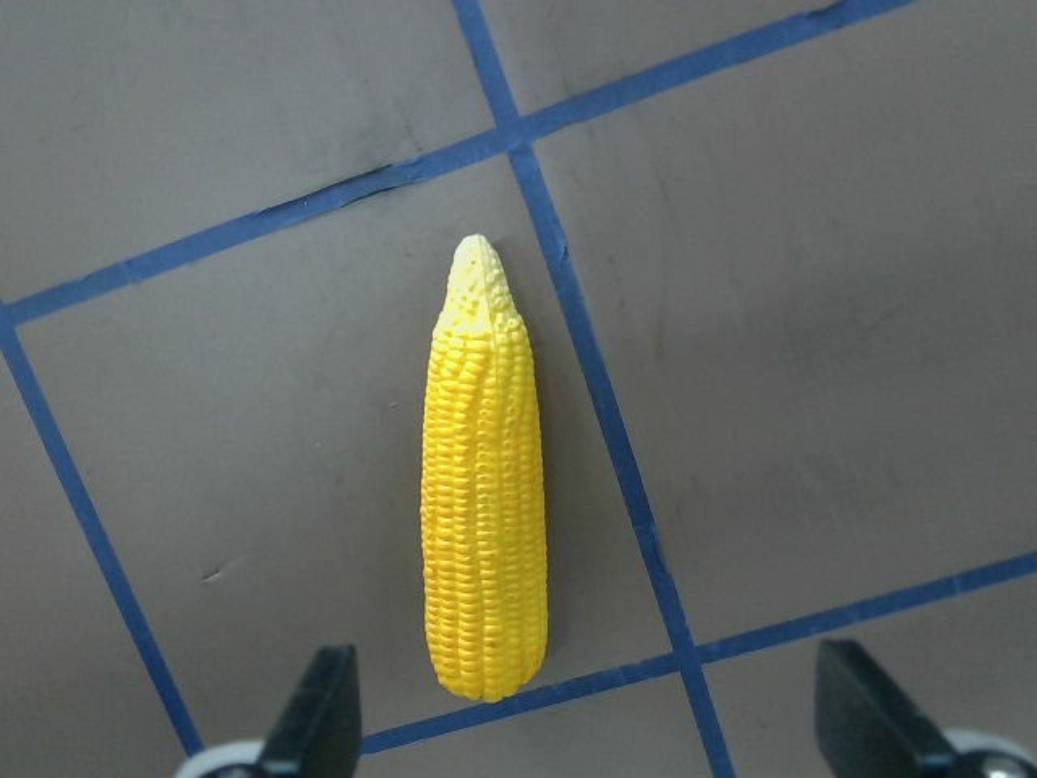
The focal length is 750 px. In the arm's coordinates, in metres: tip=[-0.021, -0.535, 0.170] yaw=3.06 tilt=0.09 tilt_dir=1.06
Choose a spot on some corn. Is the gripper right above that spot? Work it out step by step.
Corn: at (483, 542)
Going straight down, the gripper lands at: (566, 451)
Gap right in the image ≈ -0.032 m
Gap up in the image ≈ -0.023 m
Image right, in the arm's axes = (cos(yaw), sin(yaw)) = (cos(3.06), sin(3.06)) = (-0.997, 0.082)
Image up, in the arm's axes = (-sin(yaw), cos(yaw)) = (-0.082, -0.997)
Move = gap right × image right + gap up × image up = -0.032 × (-0.997, 0.082) + (-0.023) × (-0.082, -0.997) = (0.034, 0.020) m
New position = tip + move = (-0.021, -0.535) + (0.034, 0.020) = (0.013, -0.515) m
Distance to move = √(0.034² + 0.020²) = 0.039 m
Lined up (within 0.02 m)? 0.039 ≥ 0.02, so no
